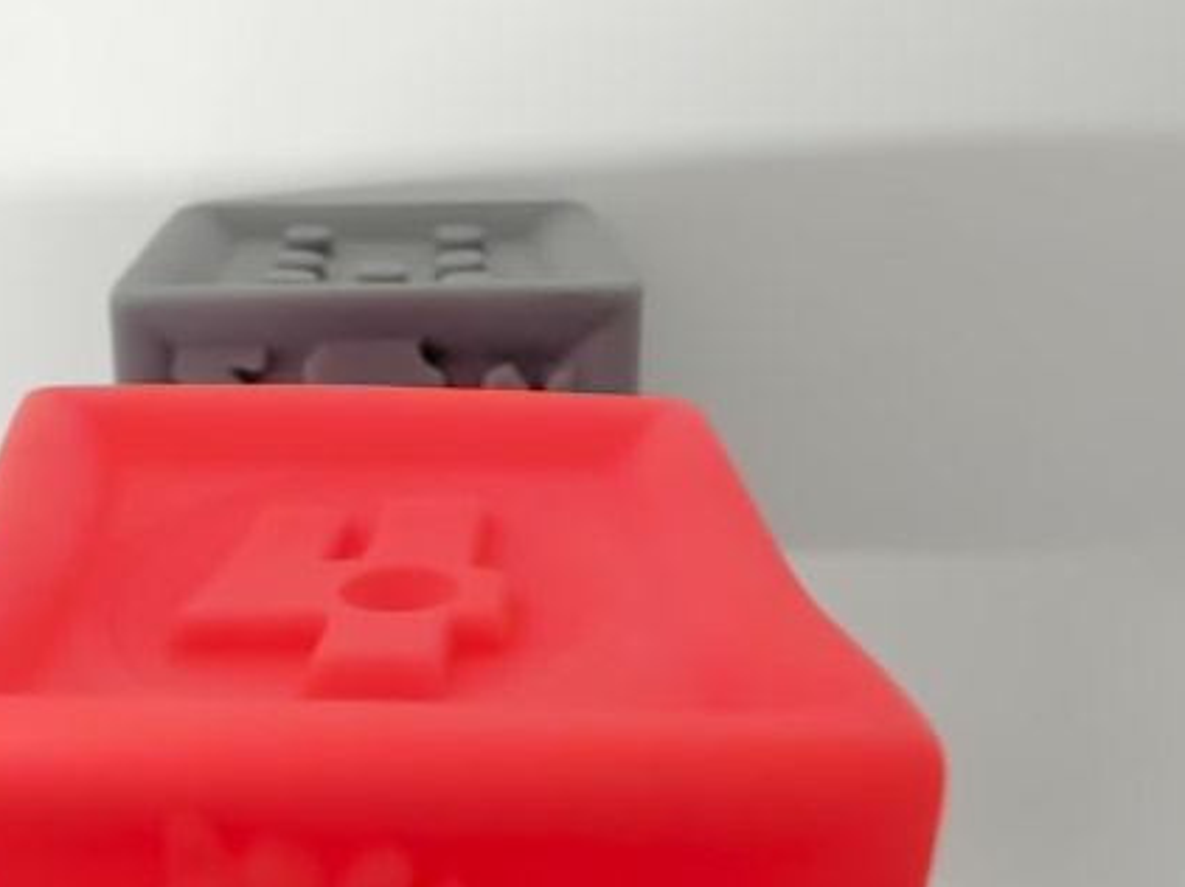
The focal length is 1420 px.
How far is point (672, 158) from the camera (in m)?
0.188
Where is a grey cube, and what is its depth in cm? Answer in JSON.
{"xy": [245, 293], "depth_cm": 14.2}
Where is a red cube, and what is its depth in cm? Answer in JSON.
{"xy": [388, 854], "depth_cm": 6.9}
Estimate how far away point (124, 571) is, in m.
0.086
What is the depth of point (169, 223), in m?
0.183
